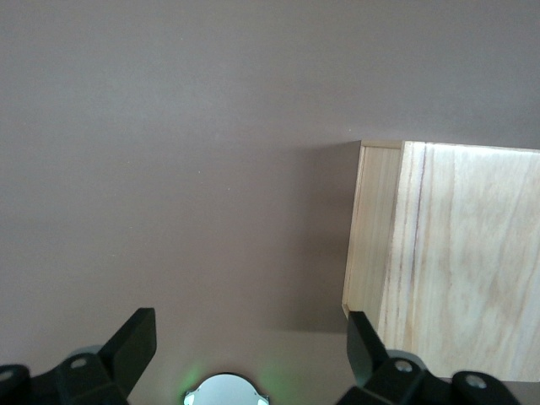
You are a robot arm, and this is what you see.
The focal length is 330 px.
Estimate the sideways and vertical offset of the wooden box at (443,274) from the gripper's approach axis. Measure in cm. 24.9 cm right, then 5.9 cm down
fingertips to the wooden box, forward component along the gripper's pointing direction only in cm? 28.7 cm
